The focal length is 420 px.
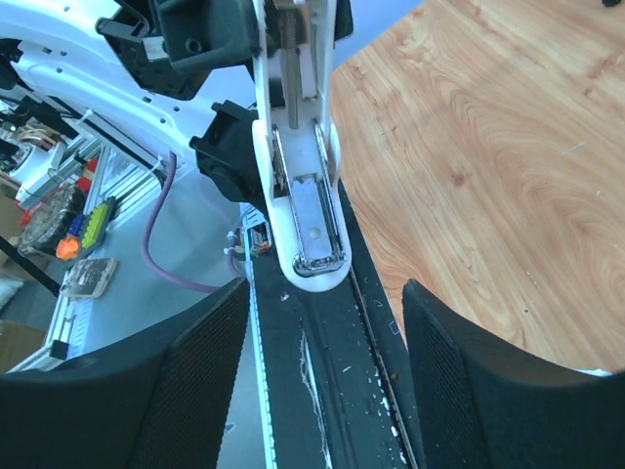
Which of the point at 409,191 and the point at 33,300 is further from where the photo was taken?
the point at 33,300

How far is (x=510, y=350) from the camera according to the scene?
0.276ft

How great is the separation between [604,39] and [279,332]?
44.3cm

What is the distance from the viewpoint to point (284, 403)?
15.77 inches

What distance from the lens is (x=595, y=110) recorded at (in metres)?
0.360

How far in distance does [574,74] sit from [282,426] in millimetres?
439

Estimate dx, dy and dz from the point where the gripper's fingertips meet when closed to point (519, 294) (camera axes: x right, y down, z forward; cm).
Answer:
(15.9, 2.9, 17.1)

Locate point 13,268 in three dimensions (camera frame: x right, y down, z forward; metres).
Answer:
(-2.393, 0.271, 3.522)

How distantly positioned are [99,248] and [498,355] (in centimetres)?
89.4

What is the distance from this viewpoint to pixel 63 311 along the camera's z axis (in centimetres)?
79.7

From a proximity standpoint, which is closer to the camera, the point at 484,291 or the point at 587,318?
the point at 587,318

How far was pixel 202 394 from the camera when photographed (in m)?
0.099

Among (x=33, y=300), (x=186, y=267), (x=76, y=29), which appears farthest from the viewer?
(x=33, y=300)

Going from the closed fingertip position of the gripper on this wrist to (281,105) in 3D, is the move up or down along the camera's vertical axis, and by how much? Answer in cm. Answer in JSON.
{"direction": "up", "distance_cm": 6.0}

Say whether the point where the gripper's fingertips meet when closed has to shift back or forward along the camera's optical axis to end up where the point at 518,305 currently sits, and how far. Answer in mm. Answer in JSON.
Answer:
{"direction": "forward", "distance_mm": 168}

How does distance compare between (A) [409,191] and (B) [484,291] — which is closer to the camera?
(B) [484,291]

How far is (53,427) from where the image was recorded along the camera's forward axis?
2.13 inches

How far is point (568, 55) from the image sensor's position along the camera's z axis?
407 millimetres

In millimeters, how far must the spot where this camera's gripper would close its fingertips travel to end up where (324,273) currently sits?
6

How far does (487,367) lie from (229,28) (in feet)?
0.399

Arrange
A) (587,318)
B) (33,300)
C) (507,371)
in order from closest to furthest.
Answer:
1. (507,371)
2. (587,318)
3. (33,300)

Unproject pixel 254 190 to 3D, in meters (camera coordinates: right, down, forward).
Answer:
(-0.062, -0.048, 0.460)

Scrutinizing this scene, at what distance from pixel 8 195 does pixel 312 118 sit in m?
4.352

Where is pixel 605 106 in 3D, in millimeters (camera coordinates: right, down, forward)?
(263, -115, 355)

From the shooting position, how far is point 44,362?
2.291 feet

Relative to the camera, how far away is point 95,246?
848 millimetres

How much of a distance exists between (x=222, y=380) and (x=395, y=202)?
1.187ft
